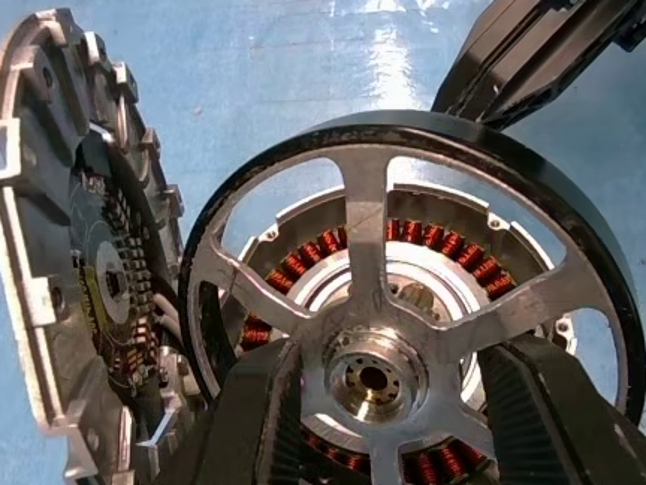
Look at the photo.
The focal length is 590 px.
The depth of the spot at [398, 23] is 24.3cm.
Going straight from the spot at [118, 105] to the spot at [0, 11] covers 20.4cm.
Seen from the camera, the spot at [0, 11] lies at a depth of 27.4cm.
